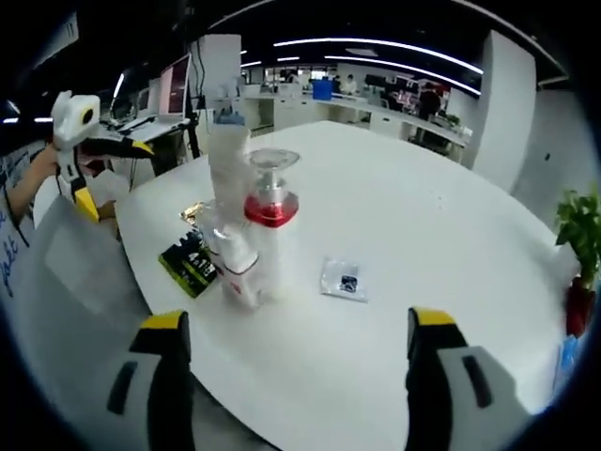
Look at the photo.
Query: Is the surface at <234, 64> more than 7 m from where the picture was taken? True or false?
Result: False.
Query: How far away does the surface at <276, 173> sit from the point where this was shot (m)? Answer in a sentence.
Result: Relative to the camera, the surface at <276, 173> sits at a depth of 0.130 m.
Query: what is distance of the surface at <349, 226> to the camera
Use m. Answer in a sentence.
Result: The surface at <349, 226> lies at roughly 0.327 m from the camera.
